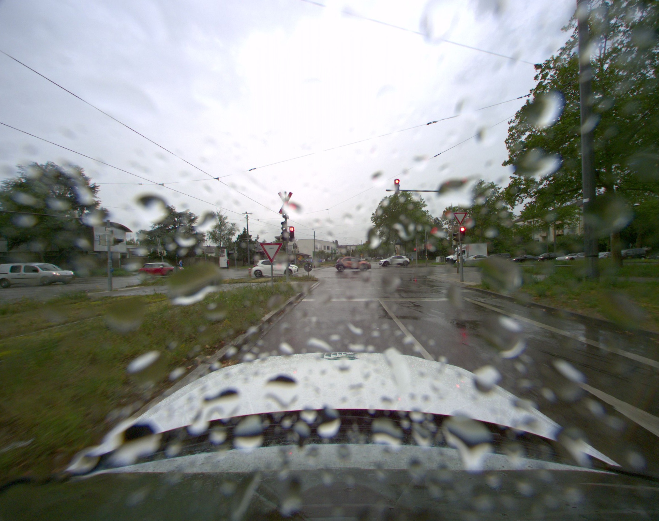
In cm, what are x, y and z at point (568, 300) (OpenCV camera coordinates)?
(668, 118, 702)

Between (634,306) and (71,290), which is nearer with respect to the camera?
(634,306)

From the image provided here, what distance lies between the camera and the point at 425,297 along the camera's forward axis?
9256 mm

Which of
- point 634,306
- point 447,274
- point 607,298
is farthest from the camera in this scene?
point 447,274

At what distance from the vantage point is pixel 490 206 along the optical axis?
42.3m

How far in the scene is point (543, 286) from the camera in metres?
8.15

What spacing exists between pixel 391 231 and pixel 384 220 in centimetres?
282

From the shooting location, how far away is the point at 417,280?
15.5 m

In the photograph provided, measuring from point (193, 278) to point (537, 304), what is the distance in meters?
19.3

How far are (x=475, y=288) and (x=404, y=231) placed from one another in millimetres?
43540

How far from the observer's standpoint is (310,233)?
9.26 metres

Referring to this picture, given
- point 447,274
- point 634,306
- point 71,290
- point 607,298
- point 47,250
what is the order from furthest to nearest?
point 47,250
point 447,274
point 71,290
point 607,298
point 634,306

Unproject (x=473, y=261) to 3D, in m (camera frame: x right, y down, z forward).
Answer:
(16.64, 0.27, 29.37)

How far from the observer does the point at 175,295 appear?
1046 cm

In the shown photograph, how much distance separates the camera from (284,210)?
13956mm

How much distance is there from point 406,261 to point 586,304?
3146 centimetres

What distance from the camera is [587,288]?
772 centimetres

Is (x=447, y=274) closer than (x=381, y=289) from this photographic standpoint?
No

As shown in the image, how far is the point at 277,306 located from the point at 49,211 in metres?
45.6

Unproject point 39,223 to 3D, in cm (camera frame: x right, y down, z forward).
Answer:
(-4276, -512, 3576)

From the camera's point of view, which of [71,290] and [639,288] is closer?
[639,288]

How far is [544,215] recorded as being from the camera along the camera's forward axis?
137 feet

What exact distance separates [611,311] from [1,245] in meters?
73.2
